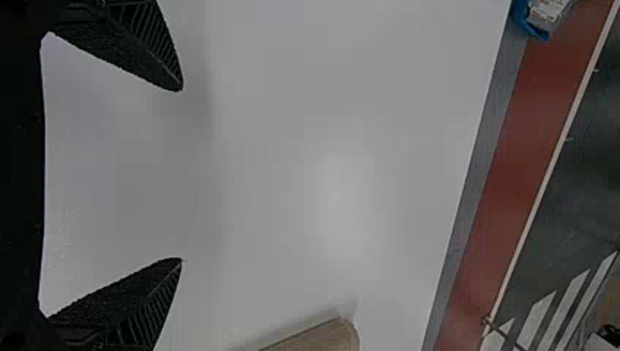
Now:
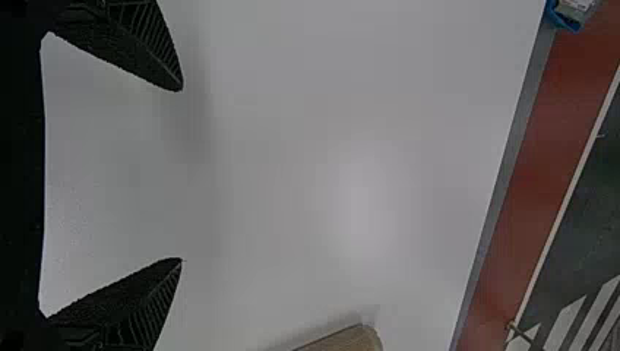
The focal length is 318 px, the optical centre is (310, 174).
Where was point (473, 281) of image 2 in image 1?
[451, 278]
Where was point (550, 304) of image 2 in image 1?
[523, 300]
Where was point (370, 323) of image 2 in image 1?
[348, 317]
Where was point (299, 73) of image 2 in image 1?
[281, 85]
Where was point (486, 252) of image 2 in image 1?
[463, 250]
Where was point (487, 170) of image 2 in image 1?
[457, 173]
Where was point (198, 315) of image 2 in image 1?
[185, 309]
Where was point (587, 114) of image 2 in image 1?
[556, 119]
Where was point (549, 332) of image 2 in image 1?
[522, 327]
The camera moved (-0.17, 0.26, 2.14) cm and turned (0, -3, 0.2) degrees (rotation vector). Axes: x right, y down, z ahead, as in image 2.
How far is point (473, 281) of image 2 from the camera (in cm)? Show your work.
Match in image 1: (451, 278)
Lens distortion: small
Corrected for the turn = (451, 278) rotated by (0, 3, -0.2) degrees = (472, 280)
Disparity in x = 472 - 473 = -1 px, too small to triangulate
Depth ≈ 225.4 cm
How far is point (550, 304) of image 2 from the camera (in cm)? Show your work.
Match in image 1: (523, 300)
Lens distortion: small
Corrected for the turn = (523, 300) rotated by (0, 3, -0.2) degrees = (548, 304)
Disparity in x = 548 - 550 = -2 px, too small to triangulate
Depth ≈ 319.3 cm
